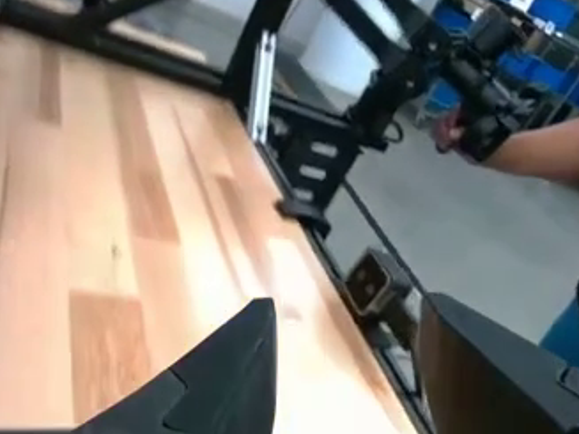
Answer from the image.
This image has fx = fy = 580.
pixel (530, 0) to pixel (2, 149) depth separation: 437.0 centimeters
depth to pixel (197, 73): 81.3 centimeters
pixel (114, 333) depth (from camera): 35.7 centimeters
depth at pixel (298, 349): 42.6 centimeters
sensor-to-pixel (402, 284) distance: 47.1 centimeters
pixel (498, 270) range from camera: 337.2 centimeters
